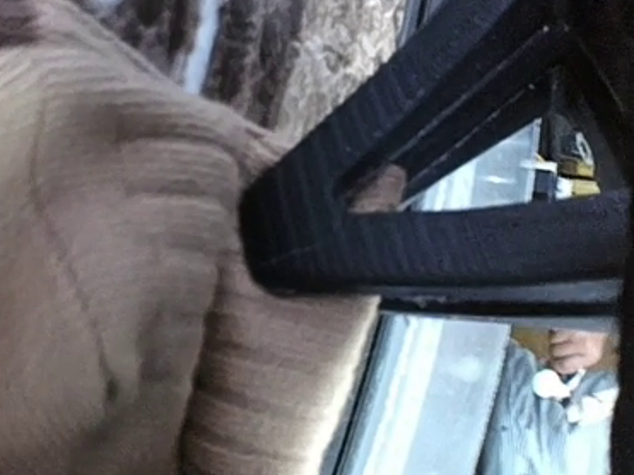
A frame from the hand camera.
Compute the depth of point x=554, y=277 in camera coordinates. Seen from the camera, point x=554, y=277 lies at a depth of 2.6 in.
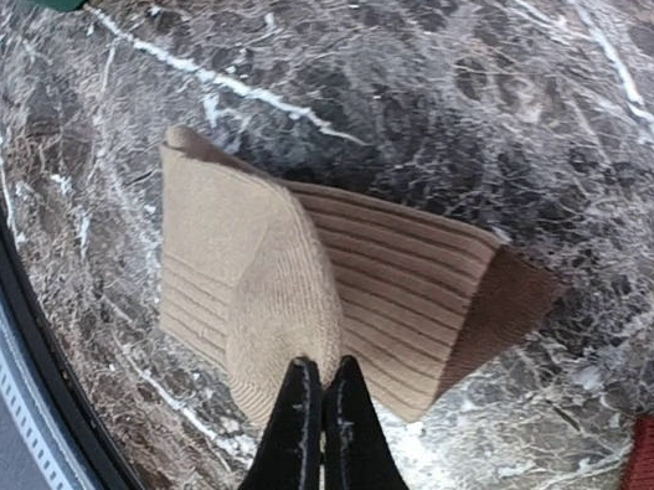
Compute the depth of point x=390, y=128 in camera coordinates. Seen from the camera, point x=390, y=128 lies at a depth of 6.9 in.
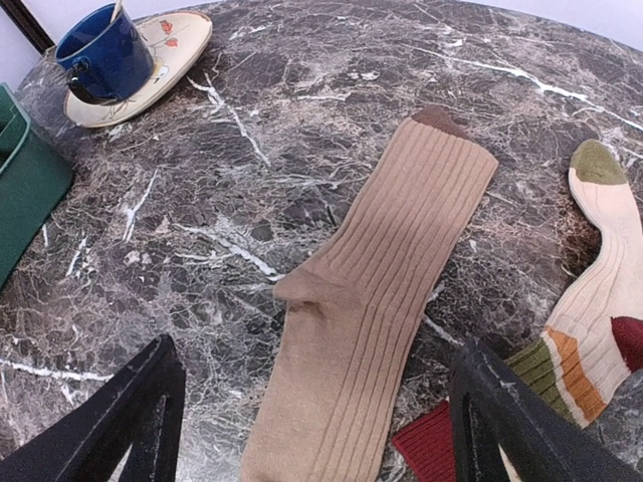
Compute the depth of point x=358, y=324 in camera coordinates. Seen from the camera, point x=358, y=324 lies at a depth of 8.1 in.
